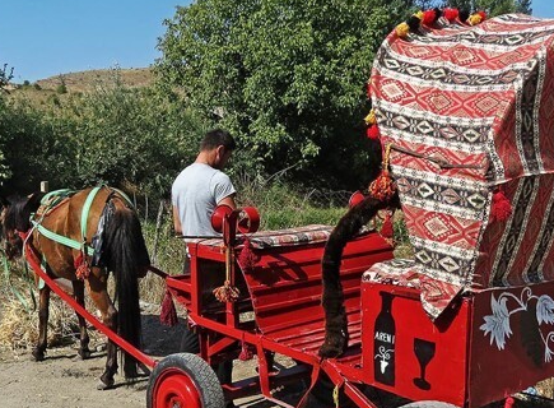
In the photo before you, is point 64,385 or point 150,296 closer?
point 64,385

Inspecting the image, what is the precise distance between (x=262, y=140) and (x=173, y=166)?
290cm

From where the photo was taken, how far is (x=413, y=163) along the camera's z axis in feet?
10.7

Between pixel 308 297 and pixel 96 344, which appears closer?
pixel 308 297

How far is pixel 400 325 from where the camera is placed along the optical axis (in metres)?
3.35

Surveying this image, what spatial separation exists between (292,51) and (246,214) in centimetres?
1632

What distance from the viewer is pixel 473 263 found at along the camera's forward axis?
305 centimetres

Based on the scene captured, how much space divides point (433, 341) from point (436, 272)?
33cm

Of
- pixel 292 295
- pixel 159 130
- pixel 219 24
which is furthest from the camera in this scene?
pixel 219 24

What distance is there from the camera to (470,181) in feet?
9.95

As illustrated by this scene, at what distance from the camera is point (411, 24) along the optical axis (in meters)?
3.58

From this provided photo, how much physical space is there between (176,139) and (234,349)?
1422 centimetres

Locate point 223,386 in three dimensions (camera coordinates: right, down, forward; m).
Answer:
(-0.37, 1.27, 4.75)

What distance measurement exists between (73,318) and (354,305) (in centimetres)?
403

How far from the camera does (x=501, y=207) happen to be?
2985 mm

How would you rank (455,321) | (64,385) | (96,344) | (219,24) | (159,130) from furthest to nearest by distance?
(219,24)
(159,130)
(96,344)
(64,385)
(455,321)

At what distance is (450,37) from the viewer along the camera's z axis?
348 cm

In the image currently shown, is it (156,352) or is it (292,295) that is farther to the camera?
(156,352)

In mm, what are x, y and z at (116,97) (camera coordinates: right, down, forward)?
(-4224, -2790, 18171)

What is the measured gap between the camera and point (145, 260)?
234 inches

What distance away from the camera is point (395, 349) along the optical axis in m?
3.39

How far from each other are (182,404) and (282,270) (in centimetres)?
109

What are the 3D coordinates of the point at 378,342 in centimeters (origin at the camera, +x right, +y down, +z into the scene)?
(50, 69, 347)
